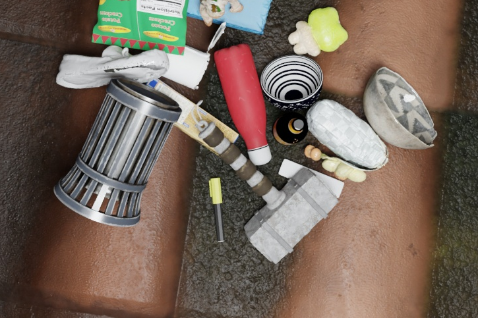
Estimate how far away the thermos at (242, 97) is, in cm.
118.7
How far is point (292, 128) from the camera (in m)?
1.102
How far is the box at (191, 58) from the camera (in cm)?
118.1
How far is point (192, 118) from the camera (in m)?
1.159
